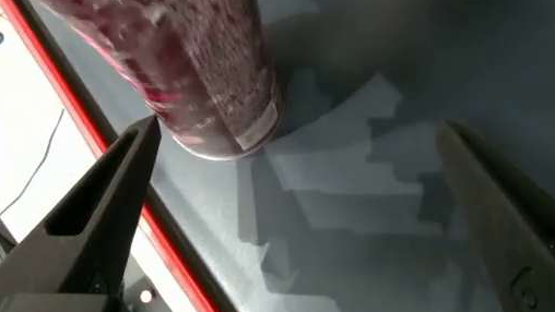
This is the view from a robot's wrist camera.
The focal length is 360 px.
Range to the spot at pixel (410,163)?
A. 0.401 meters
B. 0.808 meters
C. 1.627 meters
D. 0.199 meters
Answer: D
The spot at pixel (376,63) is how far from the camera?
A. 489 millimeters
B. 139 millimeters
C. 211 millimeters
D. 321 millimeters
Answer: C
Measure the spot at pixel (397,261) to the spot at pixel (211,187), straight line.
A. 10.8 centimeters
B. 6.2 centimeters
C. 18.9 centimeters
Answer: A
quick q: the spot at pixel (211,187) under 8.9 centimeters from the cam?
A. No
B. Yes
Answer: A
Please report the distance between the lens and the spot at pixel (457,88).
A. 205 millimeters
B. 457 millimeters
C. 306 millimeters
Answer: A
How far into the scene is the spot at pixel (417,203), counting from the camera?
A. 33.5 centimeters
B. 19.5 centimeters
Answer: B
